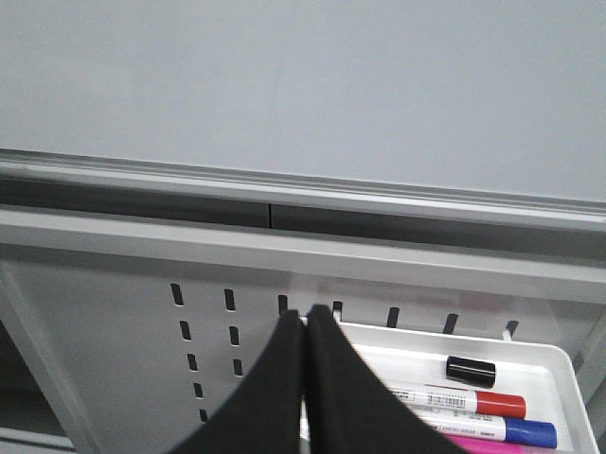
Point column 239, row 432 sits 7 centimeters from the camera.
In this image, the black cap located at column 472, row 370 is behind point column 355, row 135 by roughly 9 centimeters.
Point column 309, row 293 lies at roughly 34 centimeters from the camera.
